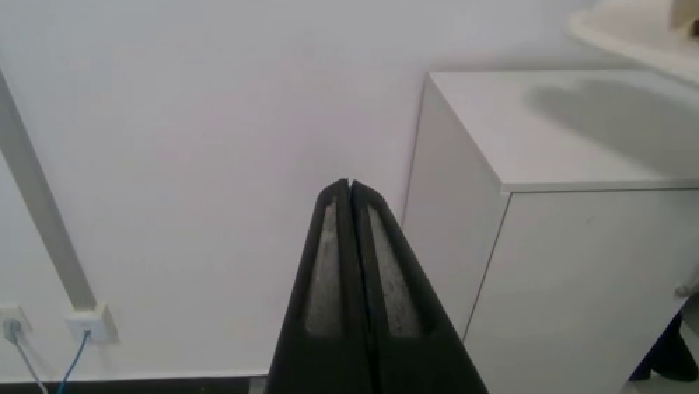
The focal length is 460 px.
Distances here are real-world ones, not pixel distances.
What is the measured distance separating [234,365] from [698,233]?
69.7 centimetres

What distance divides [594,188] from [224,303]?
0.55 meters

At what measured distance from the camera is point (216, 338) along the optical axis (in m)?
0.76

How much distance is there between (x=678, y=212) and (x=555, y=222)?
0.354 ft

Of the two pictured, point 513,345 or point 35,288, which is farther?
point 35,288

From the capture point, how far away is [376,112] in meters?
0.57

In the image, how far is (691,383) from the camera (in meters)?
0.70

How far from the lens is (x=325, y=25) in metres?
0.51

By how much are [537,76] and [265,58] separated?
1.010 ft

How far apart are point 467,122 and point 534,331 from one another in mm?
217

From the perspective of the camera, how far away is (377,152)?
0.60 m

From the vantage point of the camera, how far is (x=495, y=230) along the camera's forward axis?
1.220 ft

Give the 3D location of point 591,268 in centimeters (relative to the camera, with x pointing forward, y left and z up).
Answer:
(41.7, -21.3, -6.4)

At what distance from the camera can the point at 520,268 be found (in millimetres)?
400

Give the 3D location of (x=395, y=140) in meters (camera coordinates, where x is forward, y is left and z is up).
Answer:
(0.594, -0.057, 0.071)

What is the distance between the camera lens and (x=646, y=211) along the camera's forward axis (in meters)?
0.39

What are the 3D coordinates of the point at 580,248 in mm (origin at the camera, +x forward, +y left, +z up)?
(399, -194, -44)

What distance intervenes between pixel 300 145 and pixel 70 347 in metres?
0.54

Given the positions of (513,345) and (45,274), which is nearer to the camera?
(513,345)

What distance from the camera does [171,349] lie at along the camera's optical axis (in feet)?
2.49

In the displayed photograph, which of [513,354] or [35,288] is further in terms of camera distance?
[35,288]
